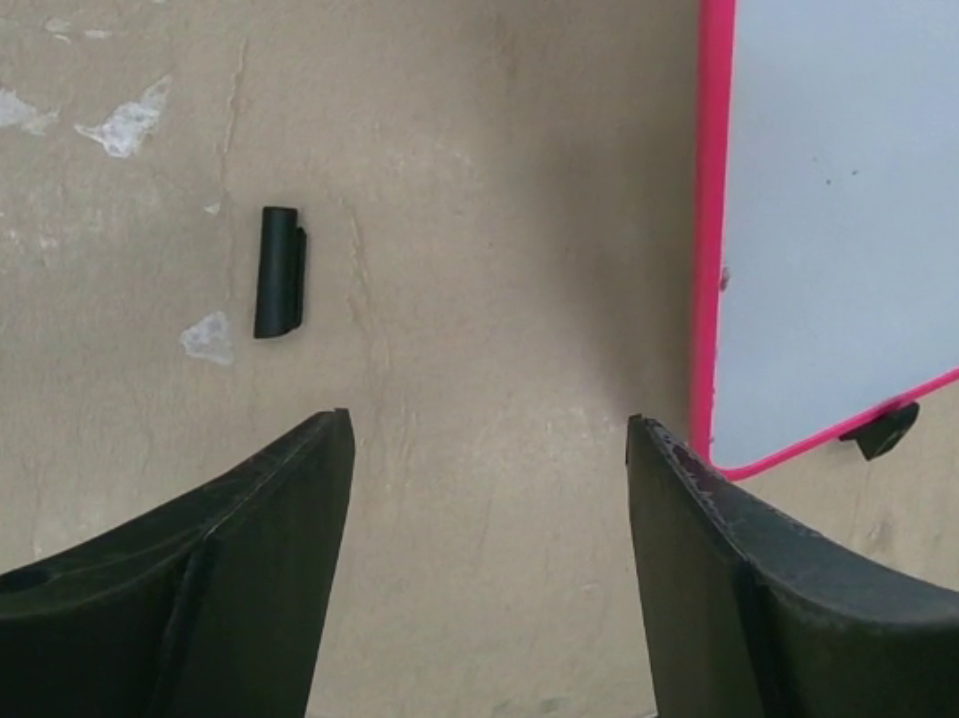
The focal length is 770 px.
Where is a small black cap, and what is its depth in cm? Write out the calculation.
Location: (278, 271)
Opposite edges: (277, 337), (287, 207)
Span in the image = √((287 − 277)² + (337 − 207)²) = 130 px
Physical span ≈ 4.1 cm
Distance = focal length × physical span ÷ span in the image = 770 × 4.1 ÷ 130 = 24.3 cm
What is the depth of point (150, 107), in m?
0.23
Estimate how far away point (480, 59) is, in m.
0.26
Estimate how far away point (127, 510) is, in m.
0.24
